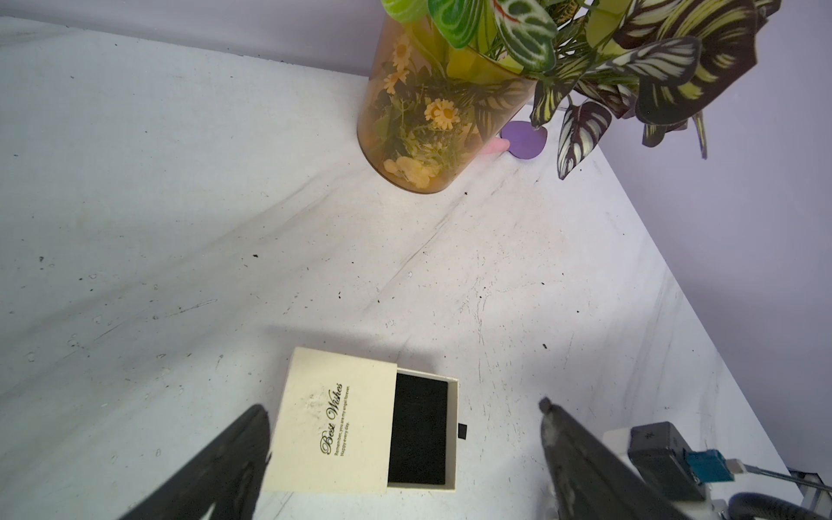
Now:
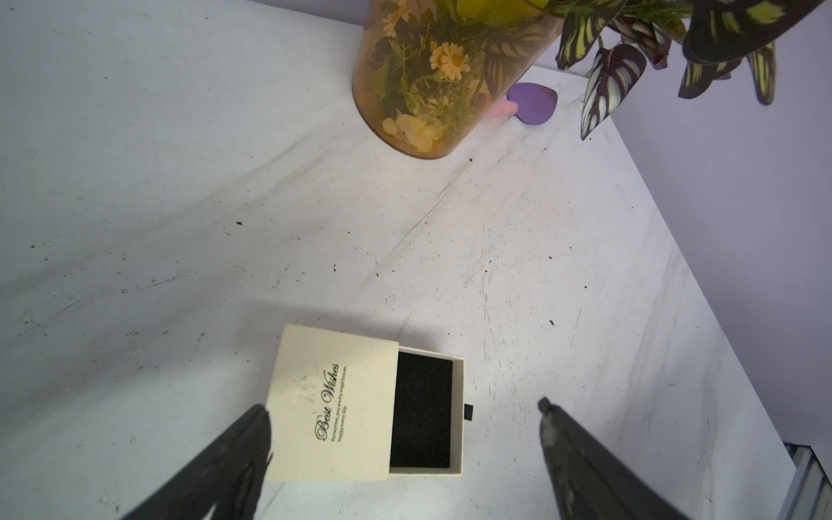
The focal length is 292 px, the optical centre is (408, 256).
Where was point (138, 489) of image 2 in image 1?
hidden
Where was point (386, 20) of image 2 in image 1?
[387, 79]
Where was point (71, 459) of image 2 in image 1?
[105, 468]
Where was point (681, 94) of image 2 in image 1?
[644, 142]
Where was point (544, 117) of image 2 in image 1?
[536, 152]
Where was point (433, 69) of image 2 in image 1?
[427, 120]
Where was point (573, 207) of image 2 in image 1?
[565, 235]
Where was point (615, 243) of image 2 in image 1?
[607, 268]
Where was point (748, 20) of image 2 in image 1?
[679, 94]
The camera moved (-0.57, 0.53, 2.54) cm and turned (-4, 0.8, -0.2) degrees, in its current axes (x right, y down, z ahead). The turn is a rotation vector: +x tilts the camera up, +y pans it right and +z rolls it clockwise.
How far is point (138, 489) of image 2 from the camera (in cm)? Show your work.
In image 1: hidden, so can't triangulate
Depth: about 16.1 cm
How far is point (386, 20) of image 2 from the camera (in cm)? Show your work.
In image 1: (387, 79)
Lens distortion: small, but non-square pixels can throw off triangulation
Depth: about 24.1 cm
